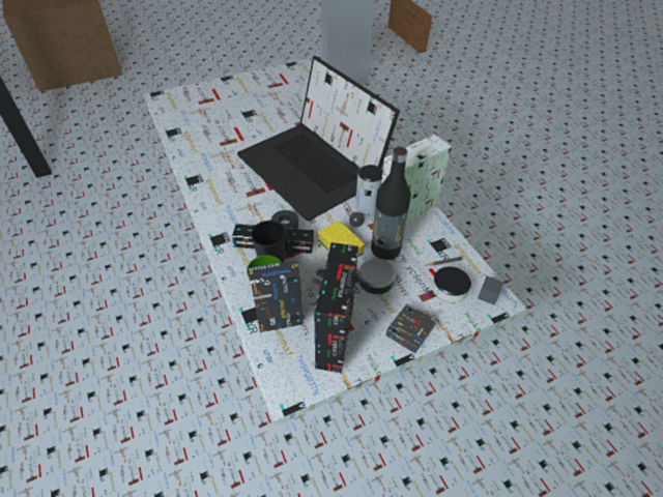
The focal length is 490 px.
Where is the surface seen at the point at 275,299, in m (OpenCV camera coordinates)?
(-0.113, 0.103, 0.977)

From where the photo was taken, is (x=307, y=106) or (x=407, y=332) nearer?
(x=407, y=332)

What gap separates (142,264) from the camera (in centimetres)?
231.4

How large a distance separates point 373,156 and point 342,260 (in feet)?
1.668

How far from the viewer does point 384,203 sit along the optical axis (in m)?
1.062

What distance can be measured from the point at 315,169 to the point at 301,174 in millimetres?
44

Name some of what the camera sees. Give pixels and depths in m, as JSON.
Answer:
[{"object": "can", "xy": [368, 187], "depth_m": 1.223}, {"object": "box", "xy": [410, 328], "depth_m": 1.035}, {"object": "bottle", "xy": [392, 209], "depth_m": 1.067}, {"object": "laptop", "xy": [325, 143], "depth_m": 1.477}]

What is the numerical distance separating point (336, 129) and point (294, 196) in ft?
0.836

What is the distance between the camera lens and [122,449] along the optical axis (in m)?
1.751

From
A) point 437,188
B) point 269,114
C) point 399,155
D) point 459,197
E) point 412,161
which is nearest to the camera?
point 399,155

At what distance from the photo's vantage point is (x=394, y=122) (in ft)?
4.110

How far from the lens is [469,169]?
2.815 metres

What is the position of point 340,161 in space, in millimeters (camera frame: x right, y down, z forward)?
(26, -256, 1426)

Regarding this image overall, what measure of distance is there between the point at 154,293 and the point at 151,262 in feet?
0.625

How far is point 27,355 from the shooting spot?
1.991 meters

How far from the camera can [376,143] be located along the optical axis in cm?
131.8

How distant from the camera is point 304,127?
1.532 m

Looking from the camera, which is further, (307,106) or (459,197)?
(459,197)
